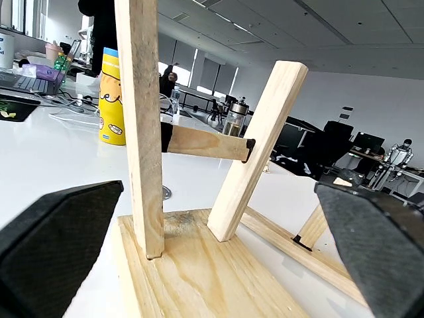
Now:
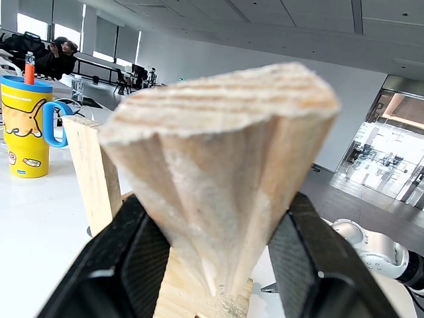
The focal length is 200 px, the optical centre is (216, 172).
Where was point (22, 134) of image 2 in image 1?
[111, 100]
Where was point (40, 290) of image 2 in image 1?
hidden
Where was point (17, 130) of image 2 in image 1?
[108, 95]
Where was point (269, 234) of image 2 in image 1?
moved
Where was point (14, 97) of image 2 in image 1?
[109, 64]
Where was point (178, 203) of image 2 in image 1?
moved
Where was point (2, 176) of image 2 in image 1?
[91, 138]
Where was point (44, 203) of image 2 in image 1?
[112, 160]
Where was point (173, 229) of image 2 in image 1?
moved
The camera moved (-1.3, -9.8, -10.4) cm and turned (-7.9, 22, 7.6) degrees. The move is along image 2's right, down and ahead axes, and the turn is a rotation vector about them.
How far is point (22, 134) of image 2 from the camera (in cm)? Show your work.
Same point in image 1: (111, 100)
Lens distortion: small
Without the rotation = (111, 100) rotated by (7.9, -22, -7.6) degrees = (-53, 58)
Shift in y = 58 − 134 = -76 px
Pixels from centre = 58 − 172 = -114 px
Depth = (focal length × move down − pixels from centre × move ahead) / shift = (200 × (-9.8) − (-114) × (-10.4)) / (-76) = (-1960 − 1185.6) / (-76) = -3145.6 / (-76) = 41.4 cm
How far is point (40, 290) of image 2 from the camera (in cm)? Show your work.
Same point in image 1: hidden, so can't triangulate
Depth ≈ 25.8 cm
